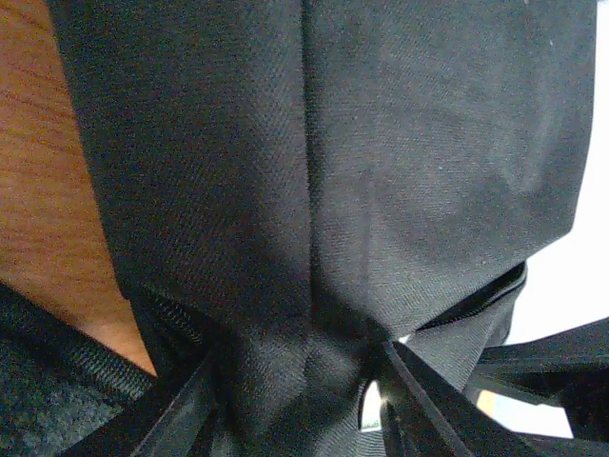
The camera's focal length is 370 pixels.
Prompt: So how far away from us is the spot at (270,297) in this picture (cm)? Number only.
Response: 7.8

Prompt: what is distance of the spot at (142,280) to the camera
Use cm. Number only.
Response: 8.3

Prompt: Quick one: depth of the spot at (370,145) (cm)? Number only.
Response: 9.1

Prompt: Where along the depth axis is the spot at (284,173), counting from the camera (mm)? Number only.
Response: 73

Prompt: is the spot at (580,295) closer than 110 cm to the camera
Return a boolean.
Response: True

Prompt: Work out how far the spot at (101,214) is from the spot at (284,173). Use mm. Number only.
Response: 43

